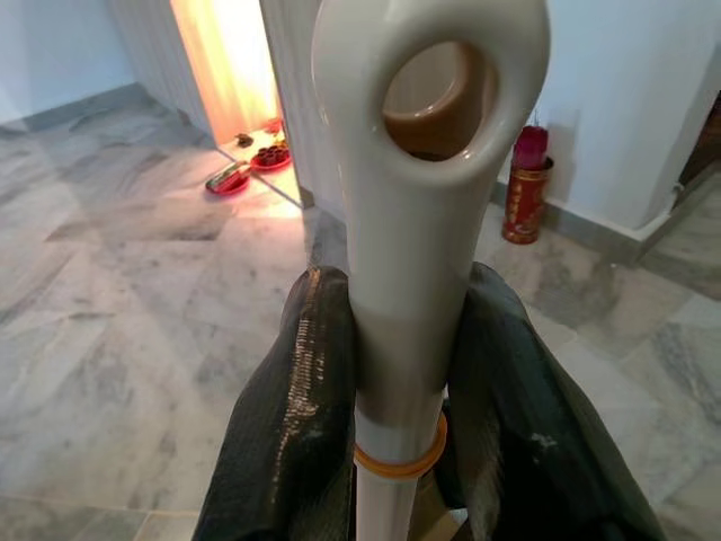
How far from the broom handle at (x=423, y=170) is the point at (x=85, y=478)?
A: 106.2 centimetres
B: 222.0 centimetres
C: 969.6 centimetres
D: 463.9 centimetres
A
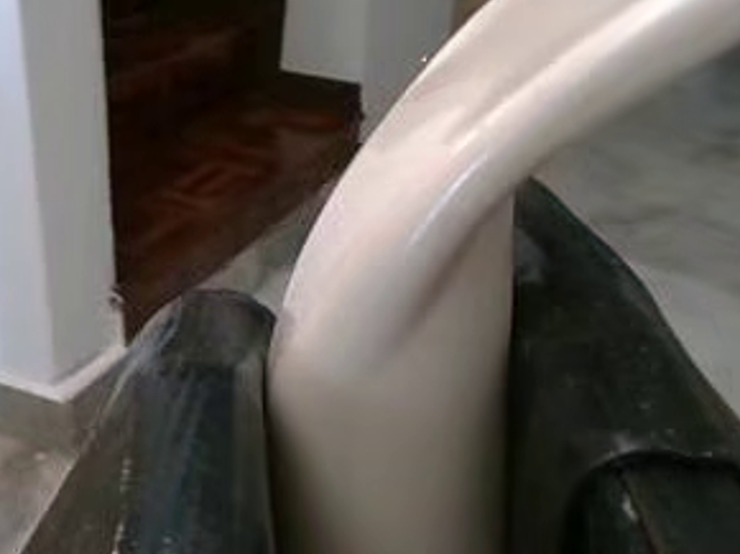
How far from the point at (x=422, y=238) is the point at (x=463, y=453)? Measure in centimeters.
1.7 centimetres.
